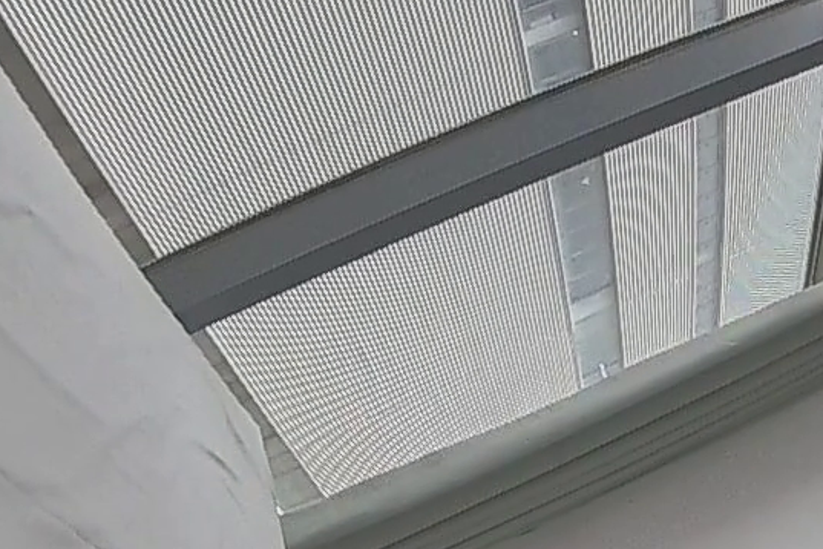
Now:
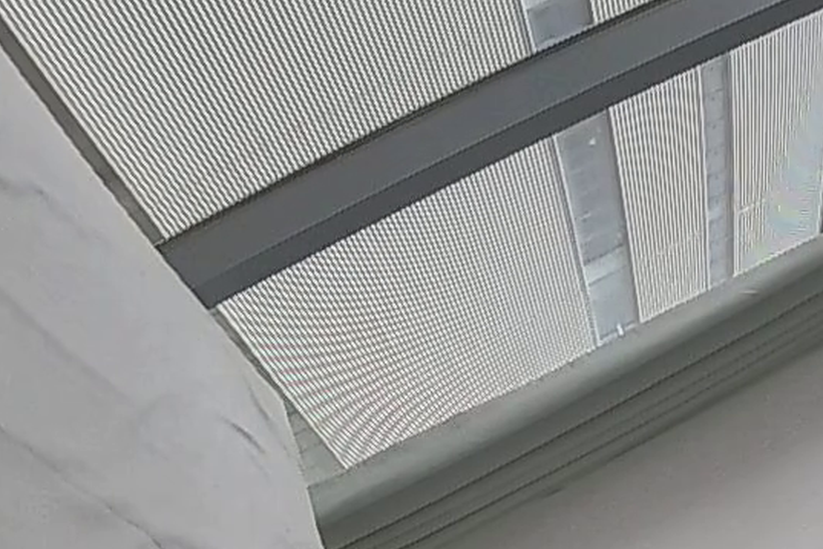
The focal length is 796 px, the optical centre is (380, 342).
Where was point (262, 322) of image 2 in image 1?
[247, 348]
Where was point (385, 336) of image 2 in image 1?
[367, 367]
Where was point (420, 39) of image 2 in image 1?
[418, 75]
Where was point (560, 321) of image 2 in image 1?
[544, 361]
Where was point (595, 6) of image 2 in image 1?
[595, 49]
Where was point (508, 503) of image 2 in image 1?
[481, 539]
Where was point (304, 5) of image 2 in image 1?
[304, 36]
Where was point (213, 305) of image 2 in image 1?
[197, 331]
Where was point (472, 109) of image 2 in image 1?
[466, 148]
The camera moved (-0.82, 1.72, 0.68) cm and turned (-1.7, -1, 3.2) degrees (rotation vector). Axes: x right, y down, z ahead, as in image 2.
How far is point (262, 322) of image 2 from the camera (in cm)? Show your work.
In image 1: (247, 348)
Lens distortion: small
Corrected for the turn = (247, 348) rotated by (1.7, 1, -3.2) degrees = (261, 331)
Disparity in y = 331 - 322 = 9 px, too small to triangulate
Depth by eye ≈ 163.3 cm
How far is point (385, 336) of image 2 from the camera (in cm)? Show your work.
In image 1: (367, 367)
Lens distortion: small
Corrected for the turn = (367, 367) rotated by (1.7, 1, -3.2) degrees = (382, 344)
Disparity in y = 344 - 336 = 8 px, too small to triangulate
Depth by eye ≈ 178.2 cm
